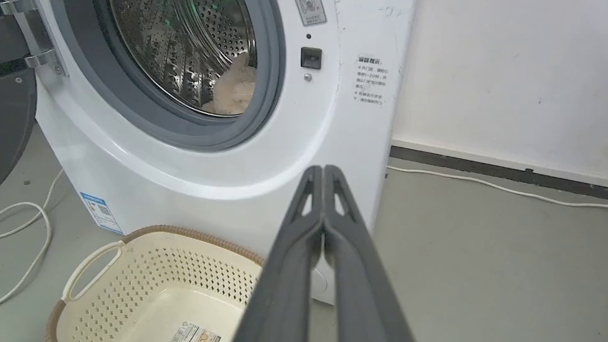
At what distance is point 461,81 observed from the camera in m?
0.77

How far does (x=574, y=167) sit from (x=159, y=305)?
1052 mm

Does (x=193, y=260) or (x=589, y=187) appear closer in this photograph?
(x=193, y=260)

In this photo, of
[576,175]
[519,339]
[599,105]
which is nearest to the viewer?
[519,339]

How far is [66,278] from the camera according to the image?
2.188 feet

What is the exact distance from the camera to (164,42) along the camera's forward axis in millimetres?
555

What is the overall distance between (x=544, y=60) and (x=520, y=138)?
20.8 centimetres

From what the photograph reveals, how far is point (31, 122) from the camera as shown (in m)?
0.47

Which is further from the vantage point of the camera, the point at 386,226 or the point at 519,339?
the point at 386,226

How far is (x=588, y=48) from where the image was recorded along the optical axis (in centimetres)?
62.6

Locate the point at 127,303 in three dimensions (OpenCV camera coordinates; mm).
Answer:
(-320, 240, 573)

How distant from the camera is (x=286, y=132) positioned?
0.40 metres

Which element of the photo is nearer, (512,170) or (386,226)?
(386,226)

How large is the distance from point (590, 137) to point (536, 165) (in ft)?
0.46

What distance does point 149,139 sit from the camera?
506 mm

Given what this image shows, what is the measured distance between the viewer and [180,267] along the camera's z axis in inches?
24.25

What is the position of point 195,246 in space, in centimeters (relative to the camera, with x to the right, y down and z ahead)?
(-19.5, 13.6, 57.0)

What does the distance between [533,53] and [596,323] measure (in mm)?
581

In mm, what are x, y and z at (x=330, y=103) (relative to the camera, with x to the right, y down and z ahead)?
(29, -76, 343)

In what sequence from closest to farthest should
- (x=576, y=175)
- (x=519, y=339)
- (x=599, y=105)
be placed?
(x=519, y=339) → (x=599, y=105) → (x=576, y=175)

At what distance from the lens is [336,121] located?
33.8cm

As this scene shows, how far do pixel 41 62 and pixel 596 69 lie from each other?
1.07 metres

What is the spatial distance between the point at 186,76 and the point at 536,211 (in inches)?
35.89
